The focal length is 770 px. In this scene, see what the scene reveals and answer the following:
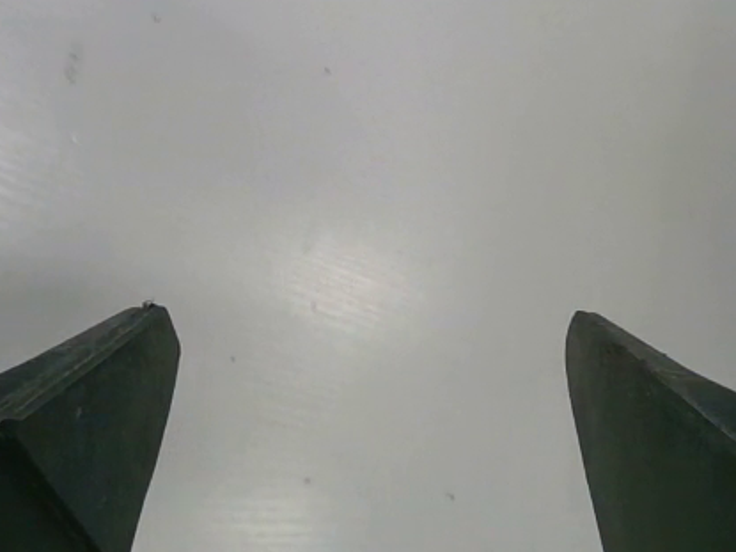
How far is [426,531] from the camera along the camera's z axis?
39.2 centimetres

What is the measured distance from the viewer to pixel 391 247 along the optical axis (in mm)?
357

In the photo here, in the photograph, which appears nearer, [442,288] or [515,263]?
[442,288]

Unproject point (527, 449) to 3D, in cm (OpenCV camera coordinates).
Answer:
(8.9, 9.7, 43.3)

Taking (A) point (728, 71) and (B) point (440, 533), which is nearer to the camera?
(B) point (440, 533)

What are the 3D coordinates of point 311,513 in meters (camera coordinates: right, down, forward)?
(-0.025, 0.105, 0.347)

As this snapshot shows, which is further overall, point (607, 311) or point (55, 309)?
point (607, 311)

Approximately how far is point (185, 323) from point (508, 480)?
0.706ft

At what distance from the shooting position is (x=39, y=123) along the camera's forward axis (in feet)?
0.853

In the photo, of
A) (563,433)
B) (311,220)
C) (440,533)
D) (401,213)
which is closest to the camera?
(311,220)

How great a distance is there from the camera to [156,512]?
30.3cm

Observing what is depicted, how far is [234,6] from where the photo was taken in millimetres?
296

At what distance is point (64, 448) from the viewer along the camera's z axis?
0.337ft

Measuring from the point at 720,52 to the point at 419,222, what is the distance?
0.295m

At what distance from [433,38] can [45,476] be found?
30.4cm

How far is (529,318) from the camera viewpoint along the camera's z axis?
42.1 centimetres

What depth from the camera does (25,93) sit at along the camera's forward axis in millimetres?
256

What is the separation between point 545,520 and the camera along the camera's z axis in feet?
1.479

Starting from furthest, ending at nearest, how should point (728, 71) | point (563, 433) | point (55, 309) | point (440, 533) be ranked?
1. point (728, 71)
2. point (563, 433)
3. point (440, 533)
4. point (55, 309)

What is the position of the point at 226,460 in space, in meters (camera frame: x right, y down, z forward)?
(-0.057, 0.075, 0.318)

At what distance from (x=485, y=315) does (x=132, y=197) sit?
0.637ft

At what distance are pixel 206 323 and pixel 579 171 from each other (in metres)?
0.238

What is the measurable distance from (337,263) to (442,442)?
0.378ft
